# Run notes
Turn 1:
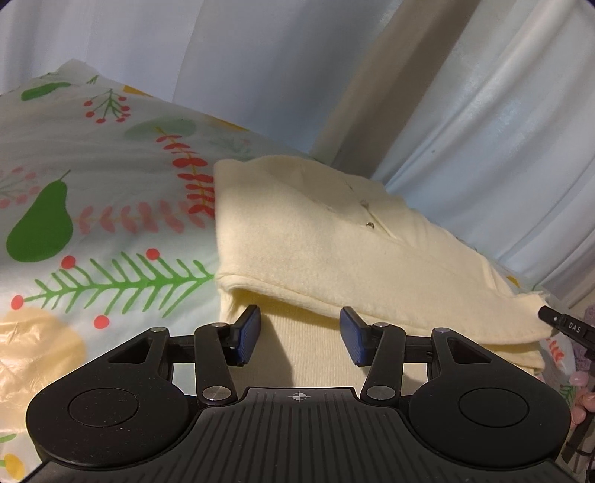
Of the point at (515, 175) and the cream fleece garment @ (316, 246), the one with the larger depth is the point at (515, 175).
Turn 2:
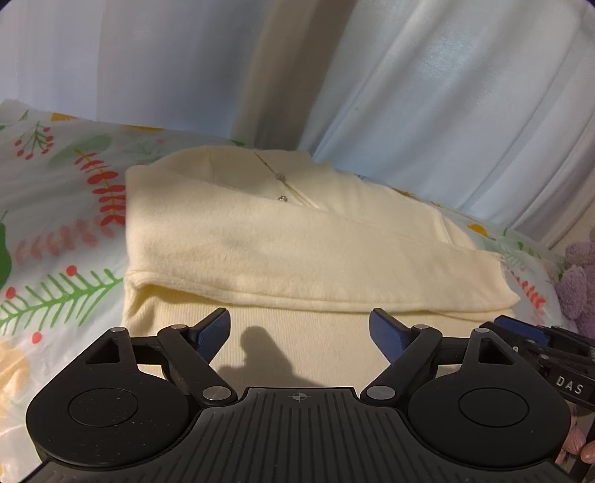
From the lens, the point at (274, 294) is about 19 cm away.
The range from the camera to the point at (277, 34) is 25 cm.
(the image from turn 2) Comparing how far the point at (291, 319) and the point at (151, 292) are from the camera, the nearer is the point at (151, 292).
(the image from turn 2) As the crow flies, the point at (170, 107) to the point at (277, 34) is 17 cm.
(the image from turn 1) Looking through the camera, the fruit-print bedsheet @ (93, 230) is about 15 cm away.
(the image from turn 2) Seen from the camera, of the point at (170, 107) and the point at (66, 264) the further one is the point at (170, 107).
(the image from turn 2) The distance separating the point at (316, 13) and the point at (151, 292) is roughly 34 cm.
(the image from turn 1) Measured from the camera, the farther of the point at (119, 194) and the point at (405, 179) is the point at (405, 179).
